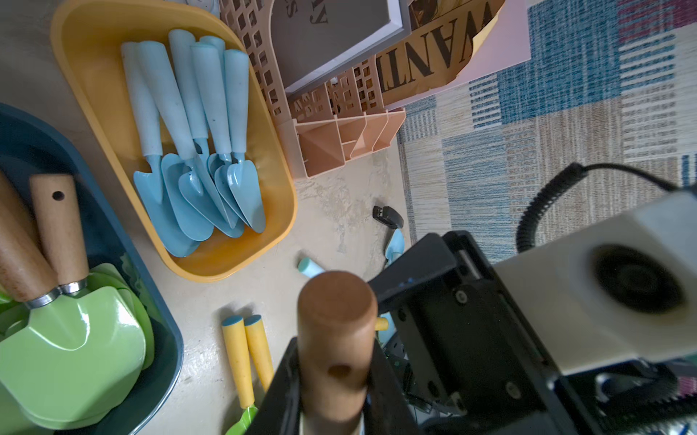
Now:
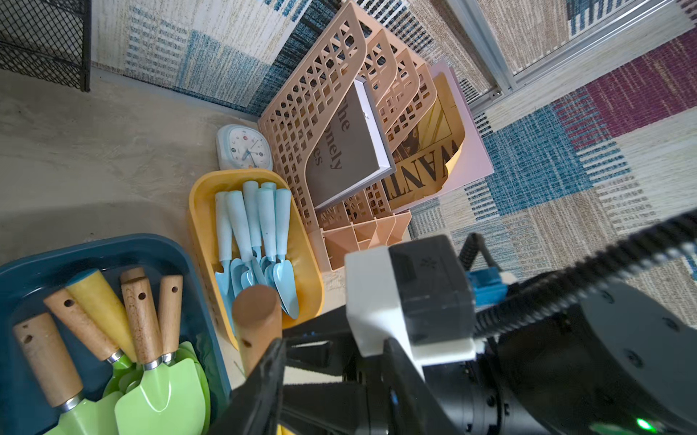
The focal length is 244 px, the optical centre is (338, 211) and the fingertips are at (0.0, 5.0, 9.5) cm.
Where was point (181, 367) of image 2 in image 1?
[96, 299]
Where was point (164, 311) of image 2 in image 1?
[47, 228]
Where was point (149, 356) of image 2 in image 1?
[30, 292]
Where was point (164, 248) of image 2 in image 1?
[20, 126]
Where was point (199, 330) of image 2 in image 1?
[120, 249]
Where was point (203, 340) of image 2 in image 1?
[129, 263]
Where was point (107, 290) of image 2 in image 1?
out of view
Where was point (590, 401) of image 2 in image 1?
out of view
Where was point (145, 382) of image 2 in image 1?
[36, 322]
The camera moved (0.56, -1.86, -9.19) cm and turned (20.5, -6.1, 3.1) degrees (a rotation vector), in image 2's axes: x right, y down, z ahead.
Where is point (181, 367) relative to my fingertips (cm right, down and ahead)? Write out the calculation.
Same point in image 1: (96, 299)
Lens distortion: small
Corrected for the turn = (96, 299) rotated by (-20.5, 6.1, -3.1) degrees = (105, 416)
Shift in x = 105 - 181 = -76 px
Pixels from centre = 105 - 338 = -233 px
Depth = (focal length * move right - pixels from centre * move ahead) / shift = (244 * 0.56 - (-233) * (-9.19)) / (-76) = (136.64 - 2141.27) / (-76) = -2004.63 / (-76) = 26.4 cm
Right of the camera ≈ -17.0 cm
Down from the camera ≈ 16.0 cm
From the fingertips = (right, down, depth) - fingertips = (-17.0, 16.0, 26.4) - (0.0, 5.0, 9.5) = (-17.0, 11.0, 16.9) cm
Between the fingers? no
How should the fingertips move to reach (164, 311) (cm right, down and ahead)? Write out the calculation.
Same point in image 1: (47, 228)
Lens distortion: small
Corrected for the turn = (47, 228) rotated by (-20.5, 6.1, -3.1) degrees = (82, 330)
Shift in x = 82 - 164 = -82 px
Pixels from centre = 82 - 338 = -256 px
Depth = (focal length * move right - pixels from centre * move ahead) / shift = (244 * 0.56 - (-256) * (-9.19)) / (-82) = (136.64 - 2352.64) / (-82) = -2216 / (-82) = 27.0 cm
Right of the camera ≈ -19.2 cm
Down from the camera ≈ 10.4 cm
From the fingertips = (right, down, depth) - fingertips = (-19.2, 10.4, 27.0) - (0.0, 5.0, 9.5) = (-19.2, 5.4, 17.5) cm
Between the fingers? no
